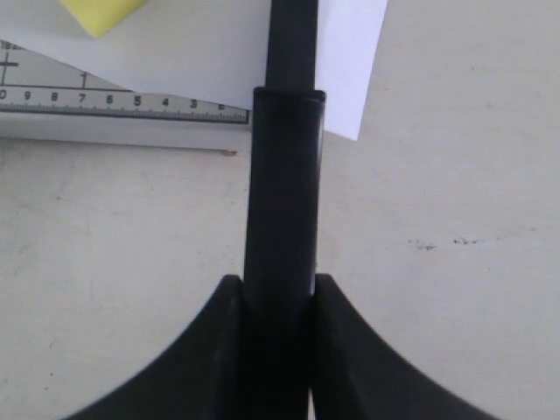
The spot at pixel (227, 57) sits 0.161 metres from the camera.
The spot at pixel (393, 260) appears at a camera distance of 0.185 metres.
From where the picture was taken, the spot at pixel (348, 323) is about 0.086 metres away.
